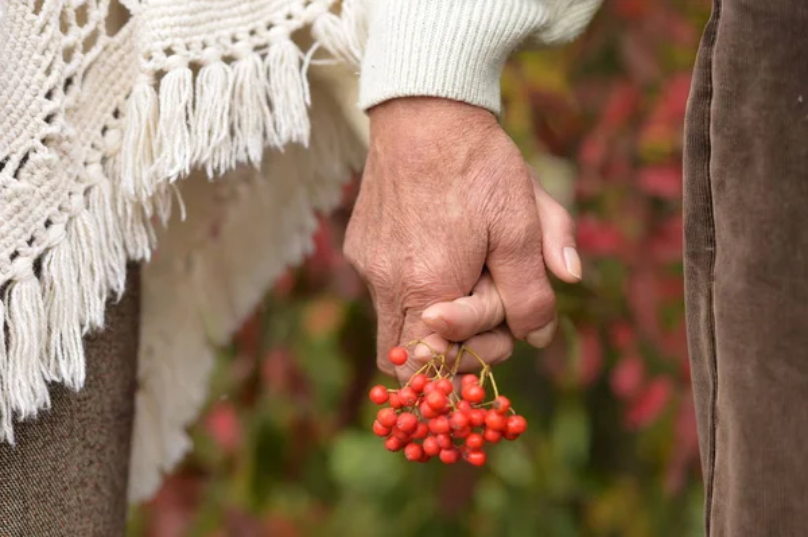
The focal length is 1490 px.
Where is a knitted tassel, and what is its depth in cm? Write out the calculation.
Pixel: (63, 316)
Endpoints: (59, 242), (68, 385)
Apparent size = √((68 - 59)² + (385 - 242)²) = 143 px
True size ≈ 7.2 cm
Depth = focal length · true size / apparent size = 1490 · 7.2 / 143 = 75.0 cm
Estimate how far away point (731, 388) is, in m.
0.648
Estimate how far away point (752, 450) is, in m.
0.636
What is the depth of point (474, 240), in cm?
74.4
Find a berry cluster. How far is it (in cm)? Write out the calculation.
Pixel: (443, 413)
Endpoints: (371, 400), (527, 423)
Apparent size = √((527 - 371)² + (423 - 400)²) = 158 px
True size ≈ 8.0 cm
Depth = focal length · true size / apparent size = 1490 · 8.0 / 158 = 75.4 cm
